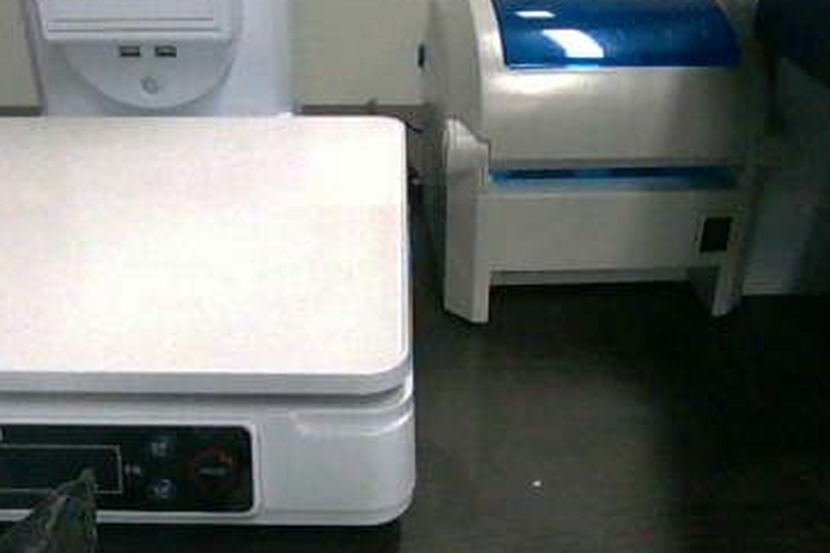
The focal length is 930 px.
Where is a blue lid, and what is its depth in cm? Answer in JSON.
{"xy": [659, 26], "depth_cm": 48.6}
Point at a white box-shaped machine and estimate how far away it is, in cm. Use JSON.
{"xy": [592, 106], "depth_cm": 47.9}
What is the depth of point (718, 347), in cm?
52.0
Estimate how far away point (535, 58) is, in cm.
48.0
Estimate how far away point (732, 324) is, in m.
0.54
